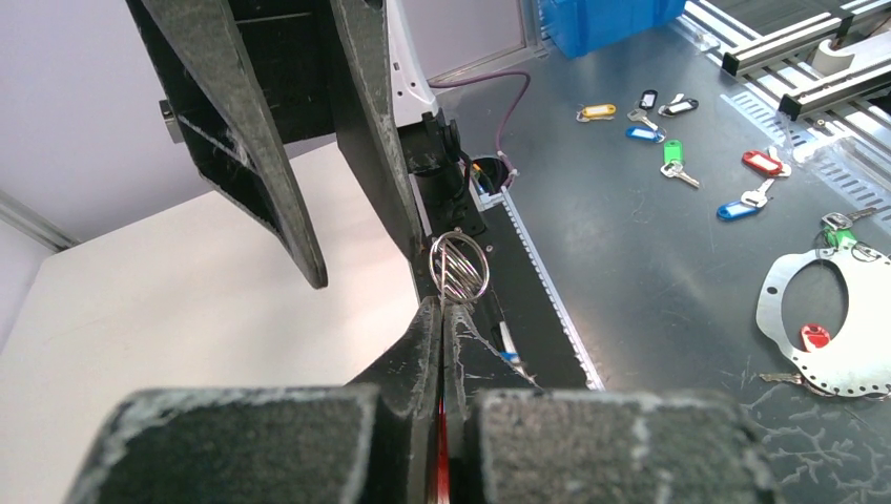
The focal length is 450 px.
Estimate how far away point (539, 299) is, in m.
0.527
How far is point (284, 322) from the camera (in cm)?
61.7
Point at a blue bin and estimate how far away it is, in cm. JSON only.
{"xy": [585, 23], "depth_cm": 73.1}
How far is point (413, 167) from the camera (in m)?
0.565
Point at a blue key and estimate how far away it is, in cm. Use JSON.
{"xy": [734, 210], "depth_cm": 52.2}
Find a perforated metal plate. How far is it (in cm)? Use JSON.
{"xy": [846, 370], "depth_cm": 39.4}
